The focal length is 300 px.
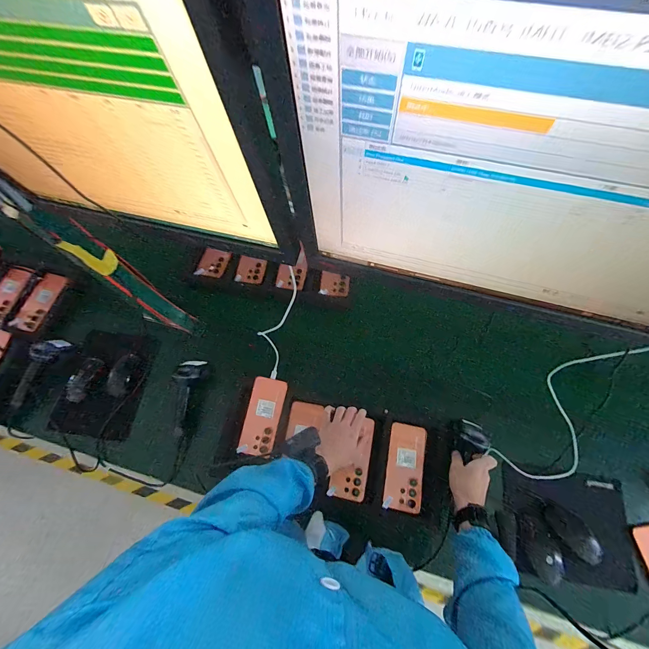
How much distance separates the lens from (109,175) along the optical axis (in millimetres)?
297

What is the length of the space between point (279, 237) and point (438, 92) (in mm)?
199

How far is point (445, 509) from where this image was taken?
2.013 feet

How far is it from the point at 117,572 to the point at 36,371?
700 millimetres

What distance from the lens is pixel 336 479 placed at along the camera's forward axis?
2.095 ft

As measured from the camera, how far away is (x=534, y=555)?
59.2cm

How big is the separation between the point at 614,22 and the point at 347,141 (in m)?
0.126

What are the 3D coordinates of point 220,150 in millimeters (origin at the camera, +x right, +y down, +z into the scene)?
(-82, -137, 240)

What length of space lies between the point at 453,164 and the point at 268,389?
596 mm

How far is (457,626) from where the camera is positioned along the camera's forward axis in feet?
1.307

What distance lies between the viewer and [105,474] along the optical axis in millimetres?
1282

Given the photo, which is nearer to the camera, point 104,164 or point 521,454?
point 104,164

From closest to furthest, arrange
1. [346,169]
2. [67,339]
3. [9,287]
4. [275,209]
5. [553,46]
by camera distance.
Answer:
[553,46] < [346,169] < [275,209] < [67,339] < [9,287]

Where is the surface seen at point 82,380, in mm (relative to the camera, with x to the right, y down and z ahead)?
(-576, 134, 725)

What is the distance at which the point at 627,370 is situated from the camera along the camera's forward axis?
2.236 ft

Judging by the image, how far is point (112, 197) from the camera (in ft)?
1.059

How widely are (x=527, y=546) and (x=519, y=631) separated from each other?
0.992ft

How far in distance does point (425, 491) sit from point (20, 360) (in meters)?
0.974

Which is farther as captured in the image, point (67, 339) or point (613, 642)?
point (67, 339)

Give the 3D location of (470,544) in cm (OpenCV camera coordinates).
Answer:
(21.9, 33.0, 45.6)

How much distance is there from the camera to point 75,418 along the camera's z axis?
71.3cm

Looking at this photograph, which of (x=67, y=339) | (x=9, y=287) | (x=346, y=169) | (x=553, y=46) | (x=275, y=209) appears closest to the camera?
(x=553, y=46)

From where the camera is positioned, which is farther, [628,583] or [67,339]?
[67,339]
